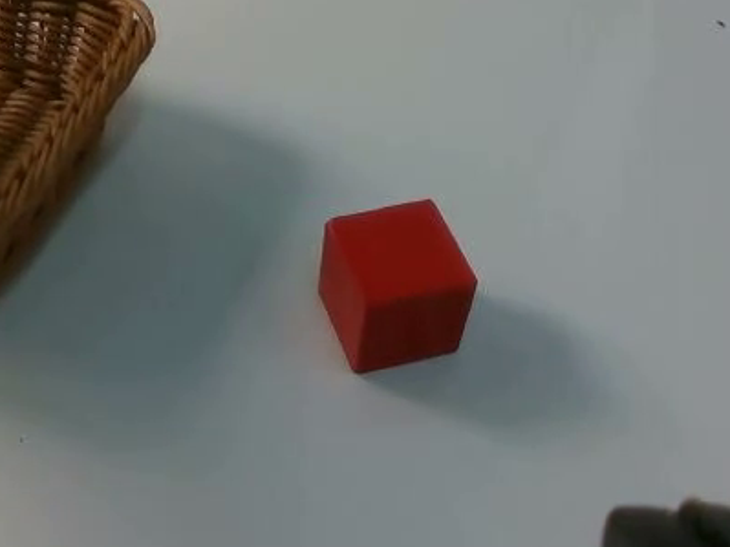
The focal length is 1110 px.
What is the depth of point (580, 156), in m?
0.58
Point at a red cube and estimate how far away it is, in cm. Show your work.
Location: (397, 280)
Opposite edges: (379, 208), (416, 360)
Span in pixels = √((416 − 379)² + (360 − 208)²) = 156 px
Physical span ≈ 6.8 cm
Distance from the camera = focal length × physical span ÷ span in pixels = 1110 × 6.8 ÷ 156 = 48.4 cm
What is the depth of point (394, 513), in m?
0.44
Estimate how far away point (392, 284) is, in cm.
45.1
